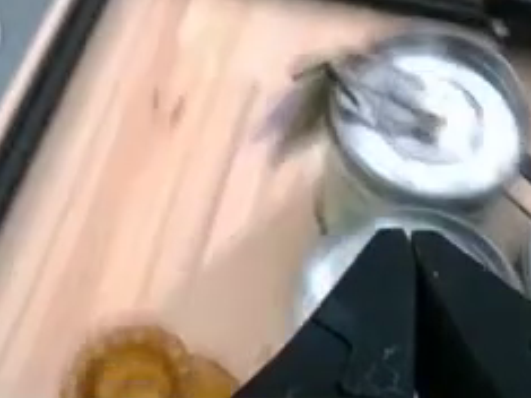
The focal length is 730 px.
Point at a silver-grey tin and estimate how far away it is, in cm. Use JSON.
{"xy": [441, 168], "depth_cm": 26.2}
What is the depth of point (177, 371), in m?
0.216
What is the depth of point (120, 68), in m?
0.547
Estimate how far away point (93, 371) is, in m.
0.213
